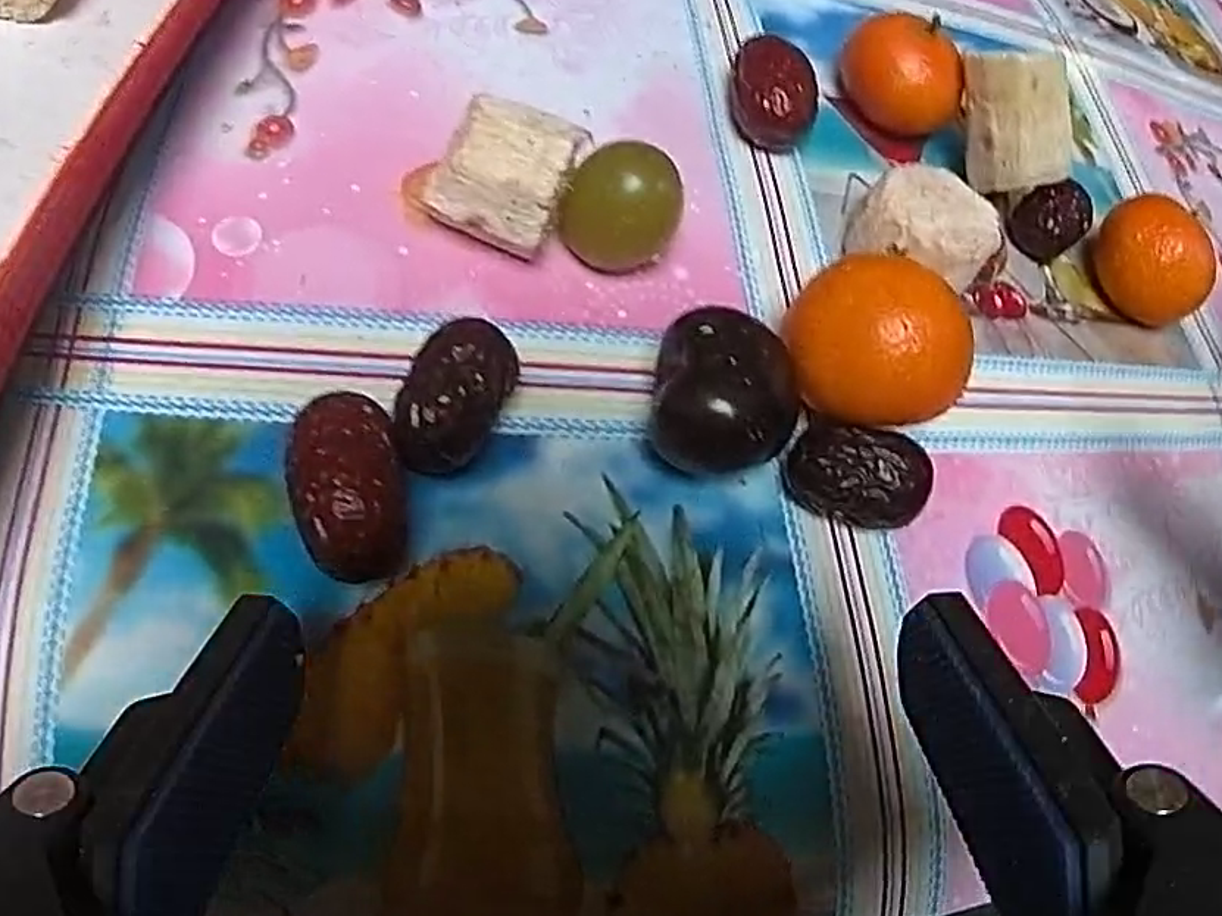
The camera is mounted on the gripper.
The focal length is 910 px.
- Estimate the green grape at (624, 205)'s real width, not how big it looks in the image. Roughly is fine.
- 23 mm
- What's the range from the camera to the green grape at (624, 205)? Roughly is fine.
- 166 mm
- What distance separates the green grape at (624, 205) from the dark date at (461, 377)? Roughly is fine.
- 46 mm
